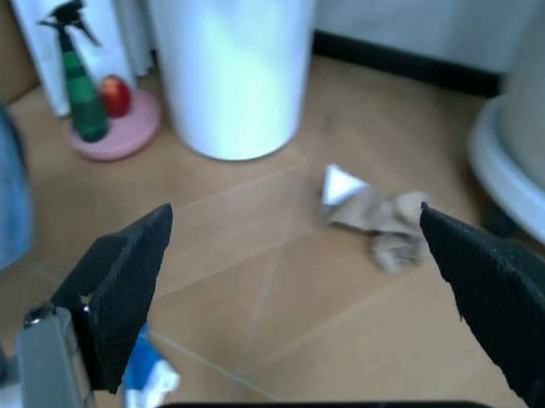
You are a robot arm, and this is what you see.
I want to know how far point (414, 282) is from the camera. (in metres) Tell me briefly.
About 0.519 meters.

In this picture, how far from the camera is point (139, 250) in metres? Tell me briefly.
It's roughly 0.083 meters from the lens.

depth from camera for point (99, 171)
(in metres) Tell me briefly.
0.627 meters, roughly.

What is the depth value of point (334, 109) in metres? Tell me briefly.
Depth: 0.804 meters.

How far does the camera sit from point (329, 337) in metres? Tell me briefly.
Its depth is about 0.458 meters.

